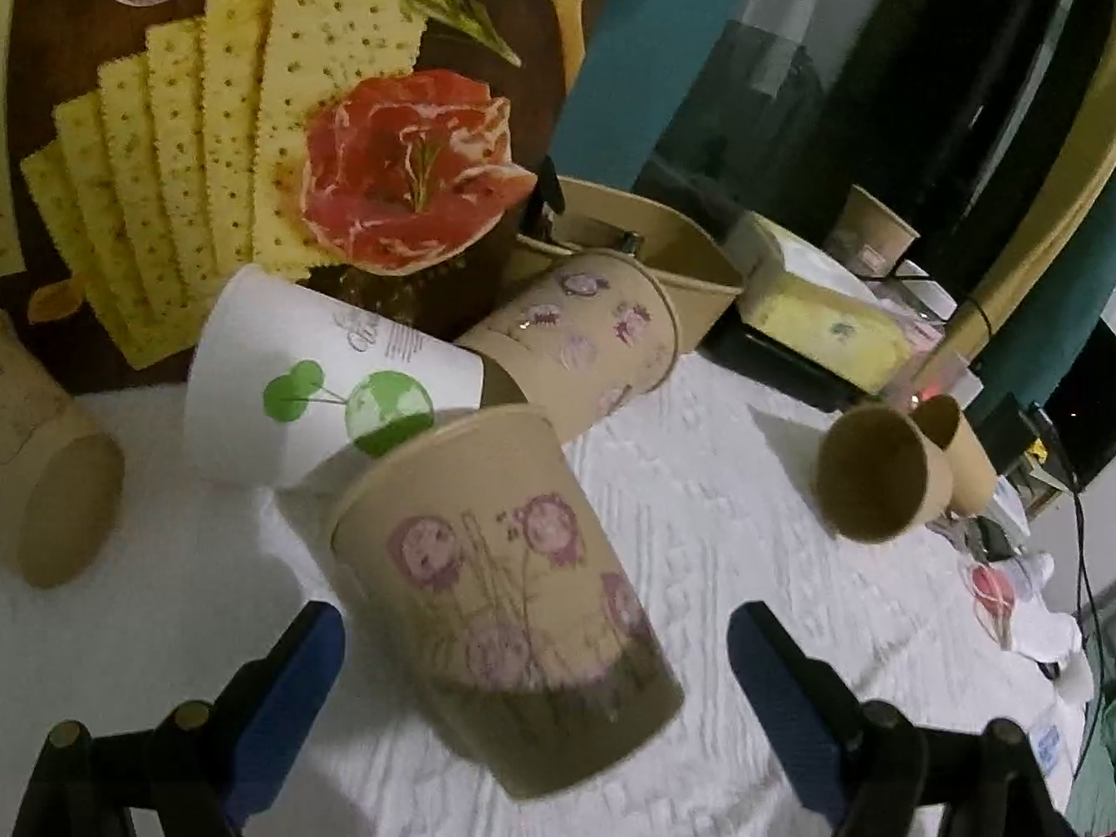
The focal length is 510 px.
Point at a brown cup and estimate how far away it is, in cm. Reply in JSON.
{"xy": [472, 534], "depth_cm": 10.6}
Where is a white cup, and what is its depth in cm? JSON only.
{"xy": [306, 387], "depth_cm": 12.5}
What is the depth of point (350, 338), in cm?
13.4
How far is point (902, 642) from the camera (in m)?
0.21
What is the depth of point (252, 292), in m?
0.12
